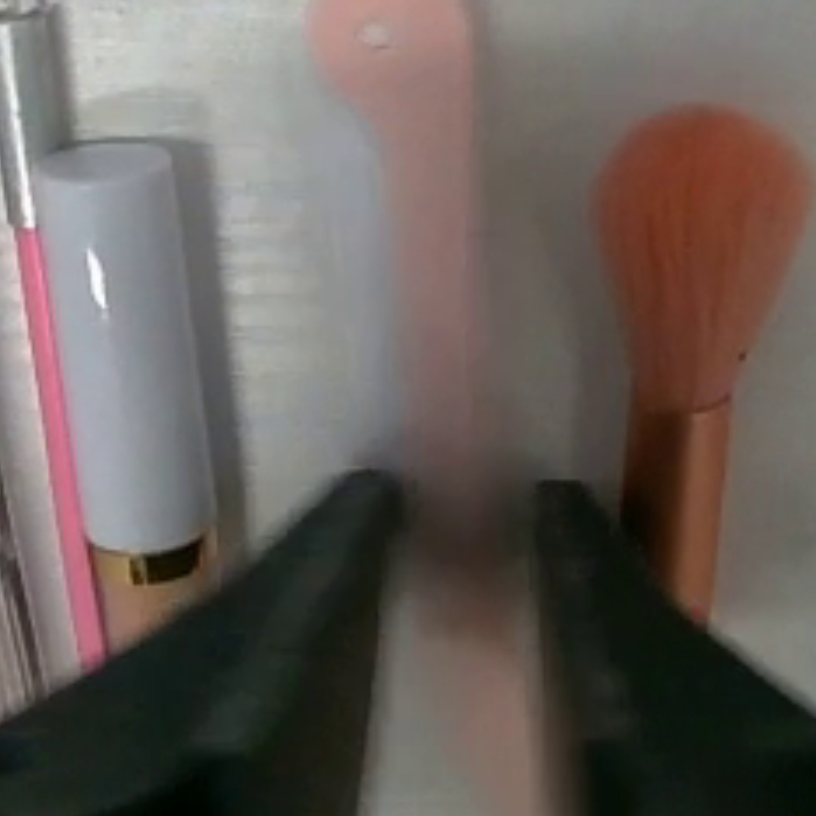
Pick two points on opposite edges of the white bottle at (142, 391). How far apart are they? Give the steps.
True size ≈ 1.4 cm
Endpoints: (63, 402), (202, 383)
Apparent size = √((202 - 63)² + (402 - 383)²) = 140 px
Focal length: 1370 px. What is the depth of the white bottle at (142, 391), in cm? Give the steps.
Distance from the camera = focal length × true size / apparent size = 1370 × 1.4 / 140 = 13.7 cm
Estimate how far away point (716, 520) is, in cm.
14.6
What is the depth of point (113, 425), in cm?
13.8
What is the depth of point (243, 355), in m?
0.142
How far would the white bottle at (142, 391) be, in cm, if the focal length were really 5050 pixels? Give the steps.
Distance from the camera = focal length × true size / apparent size = 5050 × 1.4 / 140 = 50.5 cm
